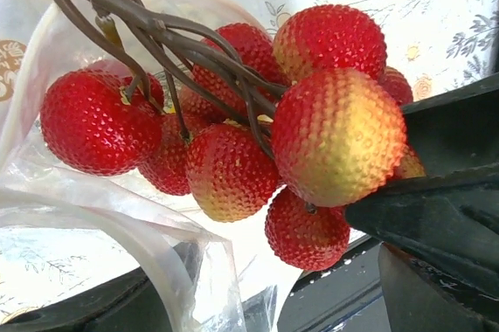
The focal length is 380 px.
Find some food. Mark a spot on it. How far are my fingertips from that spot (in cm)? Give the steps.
Where the fingertips would meet: at (287, 249), depth ≈ 14.9 cm
Food: at (308, 235), depth ≈ 15.2 cm
Ahead = object depth - fingertip depth = 15.2 - 14.9 = 0.3 cm
Right of the fingertips ≈ 0.8 cm
Down from the fingertips ≈ -0.5 cm
Straight-line distance = sqrt(ahead^2 + right^2 + down^2) = sqrt(0.3^2 + 0.8^2 + (-0.5)^2) = 1.0 cm
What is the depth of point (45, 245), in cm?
22.1
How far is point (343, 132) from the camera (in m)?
0.091
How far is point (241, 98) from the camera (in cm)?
12.3
